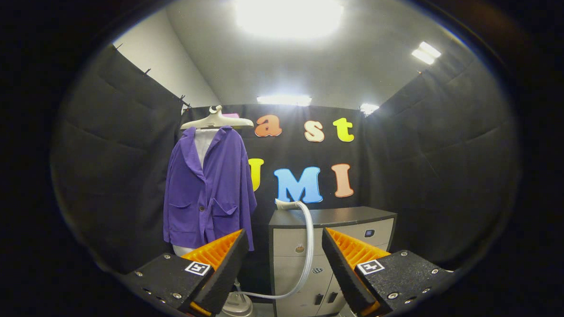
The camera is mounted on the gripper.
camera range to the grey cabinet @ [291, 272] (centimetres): 45
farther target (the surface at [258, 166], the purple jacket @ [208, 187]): surface at [258, 166]
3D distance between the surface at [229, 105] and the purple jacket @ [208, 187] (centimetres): 112
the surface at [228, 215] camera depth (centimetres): 52
